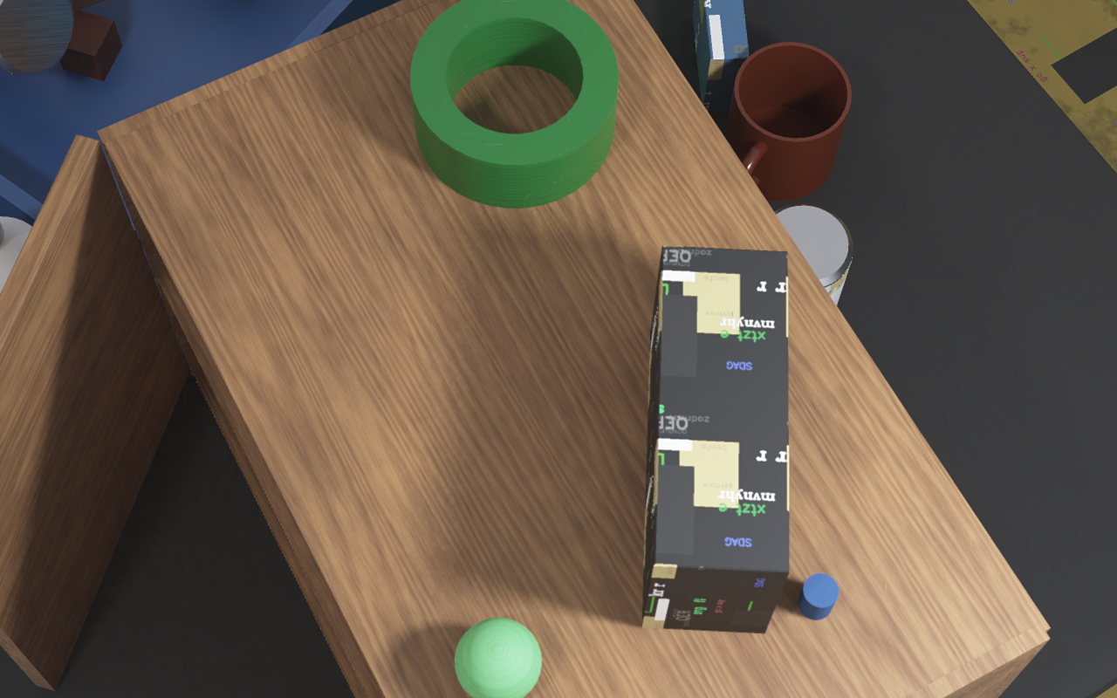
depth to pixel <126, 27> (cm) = 150
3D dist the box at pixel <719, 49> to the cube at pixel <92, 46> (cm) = 48
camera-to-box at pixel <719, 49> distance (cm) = 142
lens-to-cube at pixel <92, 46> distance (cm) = 146
